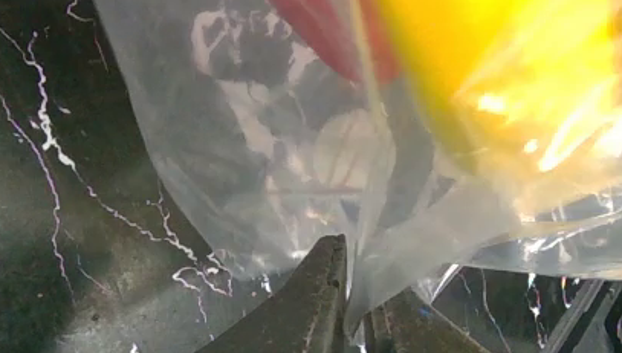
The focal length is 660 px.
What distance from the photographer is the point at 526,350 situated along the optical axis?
33.1 centimetres

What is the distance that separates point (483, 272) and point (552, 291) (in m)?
0.074

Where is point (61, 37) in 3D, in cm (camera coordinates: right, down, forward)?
(-6.3, -3.5, 17.3)

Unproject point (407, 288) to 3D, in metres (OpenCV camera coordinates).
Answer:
(0.016, 0.019, 0.110)

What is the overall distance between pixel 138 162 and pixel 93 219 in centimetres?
2.0

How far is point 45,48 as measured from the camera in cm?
17.0

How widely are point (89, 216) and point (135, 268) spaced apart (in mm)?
19

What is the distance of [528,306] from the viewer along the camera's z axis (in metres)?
0.336

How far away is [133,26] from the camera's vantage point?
0.609 feet

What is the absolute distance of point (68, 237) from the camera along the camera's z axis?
0.558 feet

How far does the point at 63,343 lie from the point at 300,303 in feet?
0.294

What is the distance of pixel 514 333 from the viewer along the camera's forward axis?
323 millimetres

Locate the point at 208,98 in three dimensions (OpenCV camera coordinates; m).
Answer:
(-0.029, -0.022, 0.192)

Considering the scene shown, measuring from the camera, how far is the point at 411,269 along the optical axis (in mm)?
122

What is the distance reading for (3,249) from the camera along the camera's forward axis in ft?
0.522

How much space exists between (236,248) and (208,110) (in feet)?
0.142

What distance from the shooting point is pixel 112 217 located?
0.178 meters
